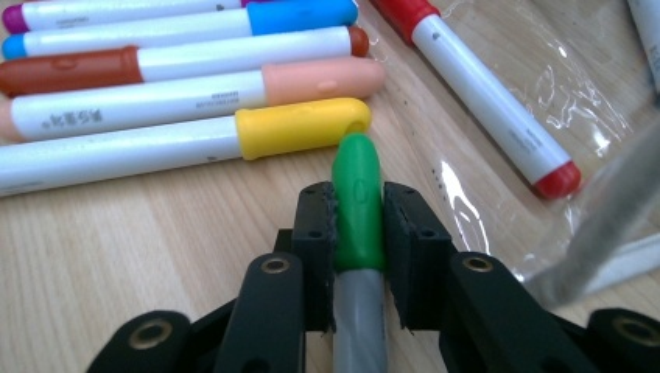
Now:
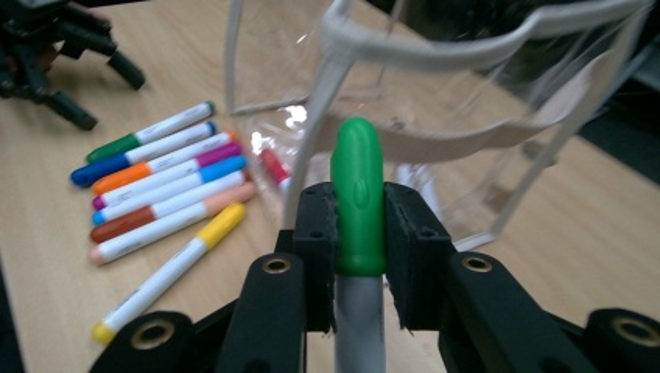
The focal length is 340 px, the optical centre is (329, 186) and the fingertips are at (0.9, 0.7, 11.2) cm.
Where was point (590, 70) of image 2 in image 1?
out of view
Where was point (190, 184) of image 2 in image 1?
[229, 30]
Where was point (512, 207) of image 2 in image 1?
out of view
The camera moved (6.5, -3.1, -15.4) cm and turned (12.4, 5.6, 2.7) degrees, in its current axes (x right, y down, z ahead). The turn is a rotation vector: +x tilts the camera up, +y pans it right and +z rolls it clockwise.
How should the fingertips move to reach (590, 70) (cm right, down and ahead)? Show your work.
In image 1: out of view, so can't triangulate
Depth ≈ 18.4 cm
Right of the camera ≈ 14.3 cm
Down from the camera ≈ -6.4 cm
Offset = (right, down, depth) - fingertips = (14.3, -6.4, 18.4) - (0.9, 0.7, 11.2) = (13.4, -7.1, 7.2) cm
If I closed now, would that point be between the fingertips? no
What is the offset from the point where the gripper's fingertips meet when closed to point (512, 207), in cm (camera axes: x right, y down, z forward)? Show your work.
In image 1: out of view, so can't triangulate
Depth ≈ 29.4 cm
Right of the camera ≈ 16.0 cm
Down from the camera ≈ 1.8 cm
Offset = (right, down, depth) - fingertips = (16.0, 1.8, 29.4) - (0.9, 0.7, 11.2) = (15.1, 1.1, 18.2) cm
If I closed now, would that point be between the fingertips? no
